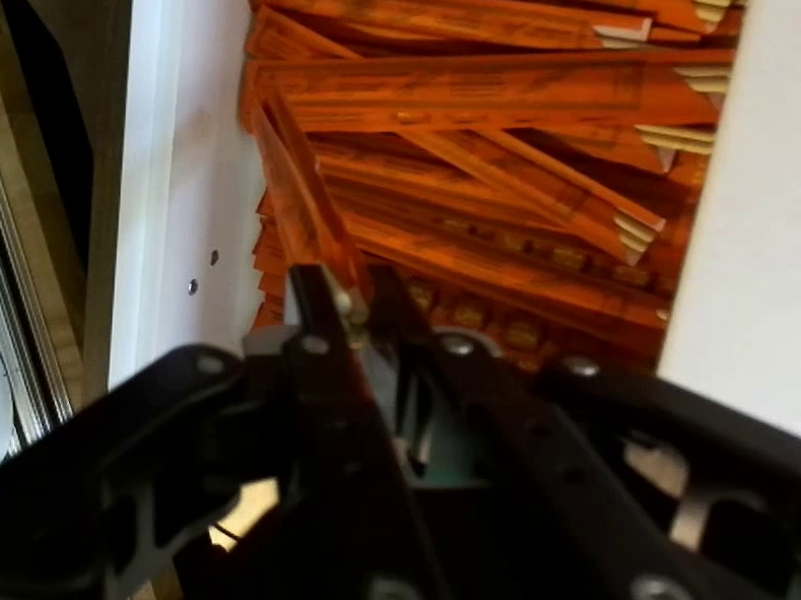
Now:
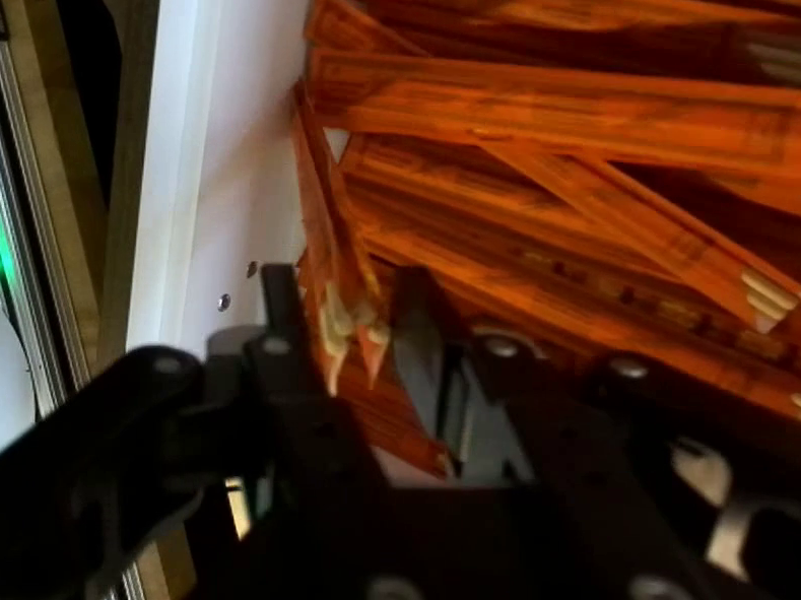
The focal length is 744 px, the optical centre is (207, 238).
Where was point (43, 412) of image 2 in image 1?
[25, 412]
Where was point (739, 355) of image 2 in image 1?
[616, 285]
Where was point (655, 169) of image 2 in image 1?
[540, 136]
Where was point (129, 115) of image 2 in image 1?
[106, 122]
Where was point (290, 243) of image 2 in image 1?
[246, 232]
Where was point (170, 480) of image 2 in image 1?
on the gripper
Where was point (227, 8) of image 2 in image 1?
[185, 28]
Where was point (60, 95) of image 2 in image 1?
[20, 120]
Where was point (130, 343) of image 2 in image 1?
[114, 324]
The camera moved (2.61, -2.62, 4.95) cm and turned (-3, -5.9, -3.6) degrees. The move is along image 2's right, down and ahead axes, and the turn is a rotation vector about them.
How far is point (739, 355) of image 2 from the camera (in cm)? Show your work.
In image 1: (616, 285)
Lens distortion: small
Corrected for the turn = (616, 285) rotated by (3, 5.9, 3.6) degrees = (718, 277)
Shift in y = 277 - 355 = -78 px
Pixels from centre = 277 - 238 = 39 px
Depth = (focal length * move down - pixels from centre * move ahead) / shift = (744 * (-2.62) - 39 * 4.95) / (-78) = (-1949.28 - 193.05) / (-78) = -2142.33 / (-78) = 27.5 cm
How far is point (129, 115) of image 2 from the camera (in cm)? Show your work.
In image 1: (106, 122)
Lens distortion: small
Corrected for the turn = (106, 122) rotated by (3, 5.9, 3.6) degrees = (191, 79)
Shift in x = 191 - 129 = 62 px
Pixels from centre = 191 - 207 = -16 px
Depth = (focal length * move right - pixels from centre * move ahead) / shift = (744 * 2.61 - (-16) * 4.95) / 62 = (1941.84 - (-79.2)) / 62 = 2021.04 / 62 = 32.6 cm
